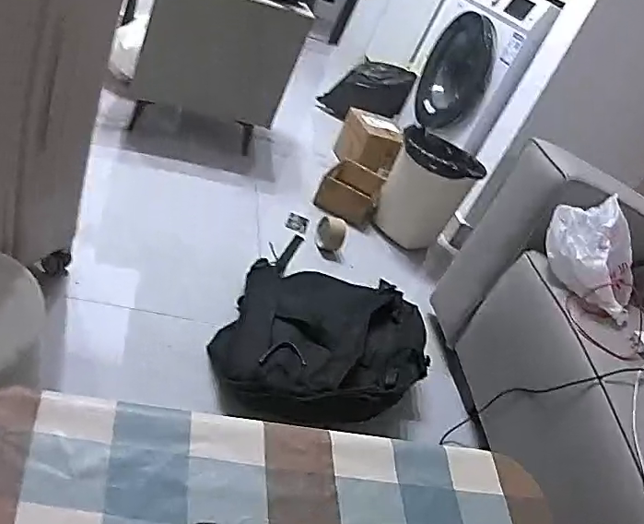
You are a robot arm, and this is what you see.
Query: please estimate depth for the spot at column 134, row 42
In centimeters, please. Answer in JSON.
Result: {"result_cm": 172.8}
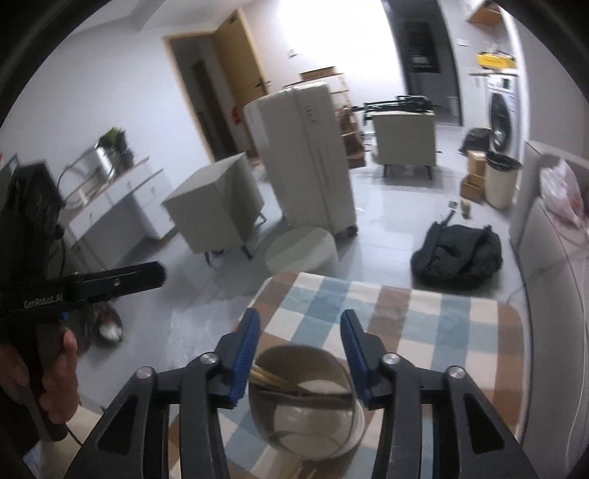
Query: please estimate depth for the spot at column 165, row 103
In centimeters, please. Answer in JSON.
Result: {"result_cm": 161.3}
